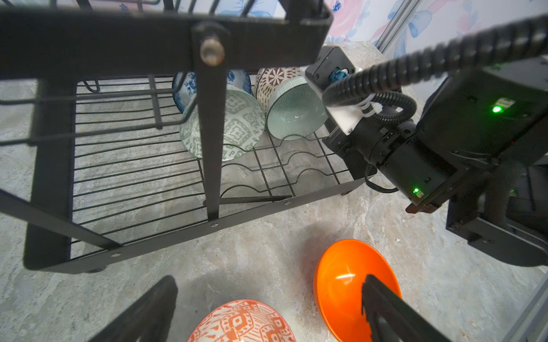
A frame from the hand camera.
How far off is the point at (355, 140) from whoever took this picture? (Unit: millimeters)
237 millimeters.
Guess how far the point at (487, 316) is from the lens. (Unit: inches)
12.4 inches.
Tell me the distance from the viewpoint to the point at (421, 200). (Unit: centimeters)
18.7 centimeters.
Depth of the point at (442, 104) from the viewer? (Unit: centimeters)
14.6 centimeters.
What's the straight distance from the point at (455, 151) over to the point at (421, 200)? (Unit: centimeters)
5.4 centimeters.
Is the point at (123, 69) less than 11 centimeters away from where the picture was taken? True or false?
True.
